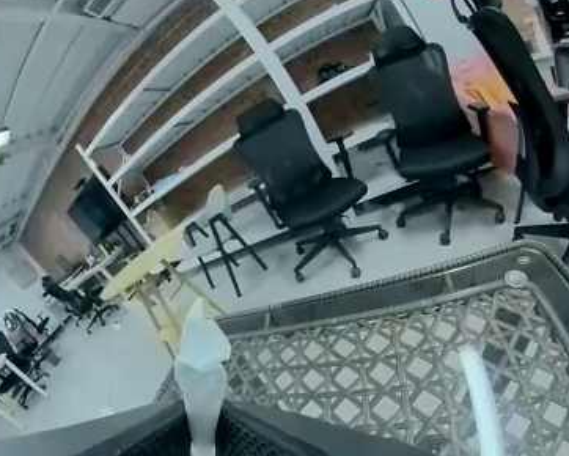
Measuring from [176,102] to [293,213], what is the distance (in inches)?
77.47

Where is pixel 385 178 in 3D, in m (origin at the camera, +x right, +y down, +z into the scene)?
(0.864, -0.433, 2.121)

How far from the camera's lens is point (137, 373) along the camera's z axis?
1.471 m

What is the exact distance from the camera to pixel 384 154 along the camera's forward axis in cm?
246.1

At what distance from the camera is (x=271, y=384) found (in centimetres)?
29.2

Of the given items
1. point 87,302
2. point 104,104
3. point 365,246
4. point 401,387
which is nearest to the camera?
point 401,387

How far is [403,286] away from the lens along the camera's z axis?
1.155 feet

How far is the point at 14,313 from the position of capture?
7.141 ft

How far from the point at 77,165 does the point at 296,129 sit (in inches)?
130.01

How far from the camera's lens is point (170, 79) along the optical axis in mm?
2071

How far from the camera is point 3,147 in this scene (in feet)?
5.017

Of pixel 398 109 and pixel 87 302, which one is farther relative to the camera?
pixel 87 302

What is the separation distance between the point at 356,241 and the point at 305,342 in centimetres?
153.6

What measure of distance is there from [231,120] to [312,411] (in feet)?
8.731

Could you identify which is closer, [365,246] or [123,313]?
[365,246]

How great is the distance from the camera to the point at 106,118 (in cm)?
249.3

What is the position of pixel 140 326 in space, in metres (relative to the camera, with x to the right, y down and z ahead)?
(-1.629, 1.103, 2.221)
